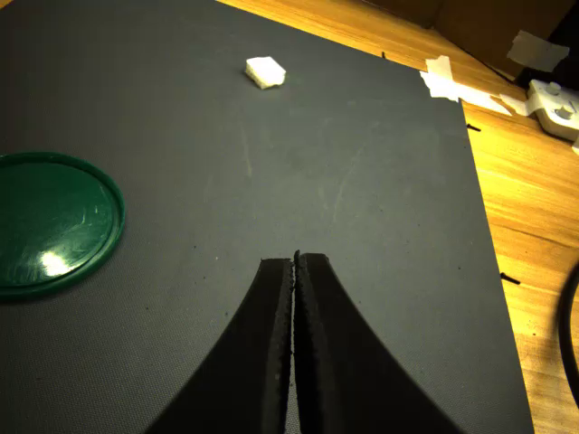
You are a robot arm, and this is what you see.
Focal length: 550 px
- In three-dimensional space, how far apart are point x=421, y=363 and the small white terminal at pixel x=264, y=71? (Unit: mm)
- 216 millimetres
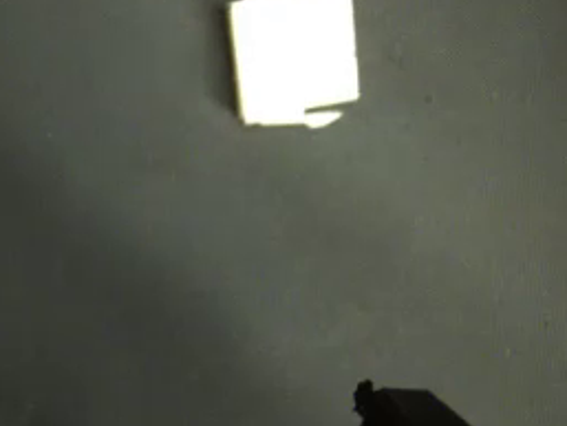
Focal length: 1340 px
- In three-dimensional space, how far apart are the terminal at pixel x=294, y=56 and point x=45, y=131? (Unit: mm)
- 50 millimetres
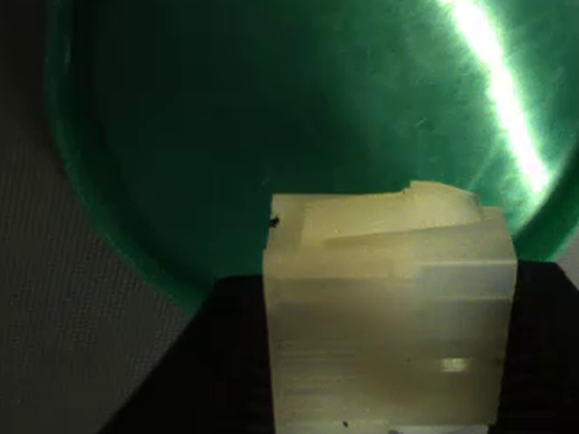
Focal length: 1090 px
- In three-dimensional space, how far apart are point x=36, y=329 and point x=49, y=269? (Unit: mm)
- 13 millimetres
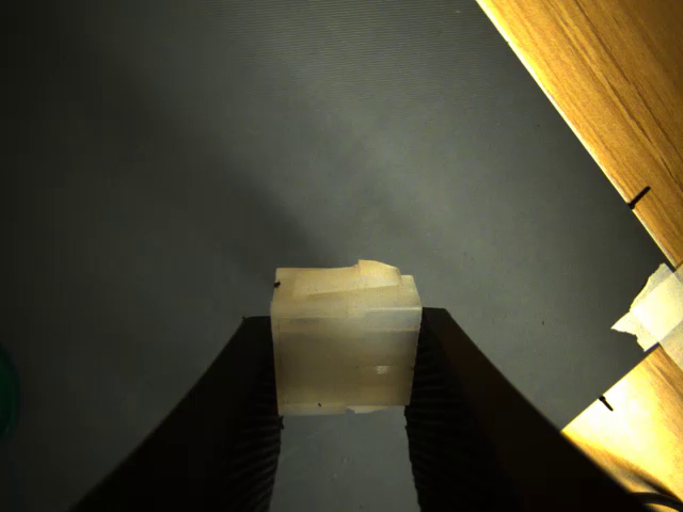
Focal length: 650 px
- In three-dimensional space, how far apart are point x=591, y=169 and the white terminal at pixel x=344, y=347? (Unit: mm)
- 187 millimetres
